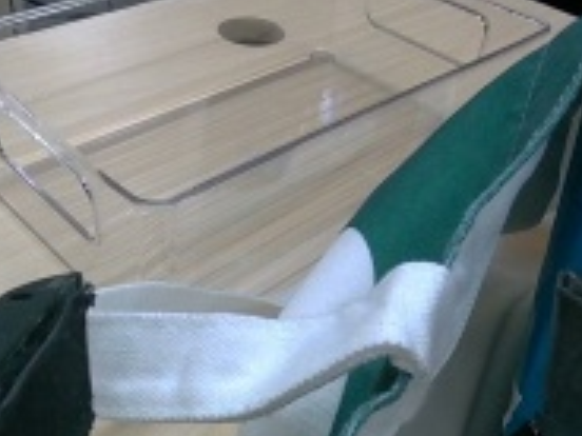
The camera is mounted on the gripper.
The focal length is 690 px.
The camera's distance to the white handle strap at [241, 352] comes out to 0.104 meters.
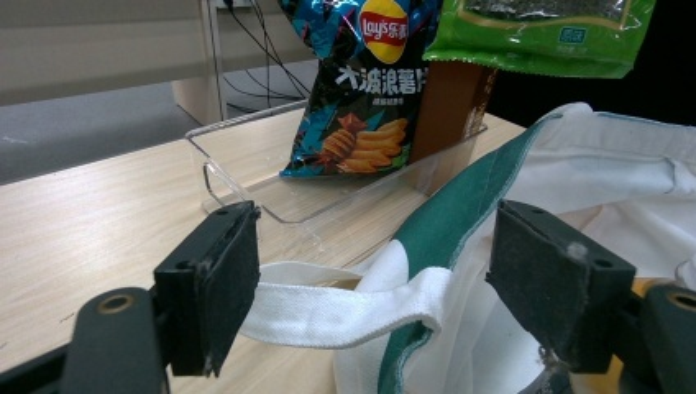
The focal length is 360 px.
The camera's distance to the brown pack at [444, 107] comes out to 0.335 meters.
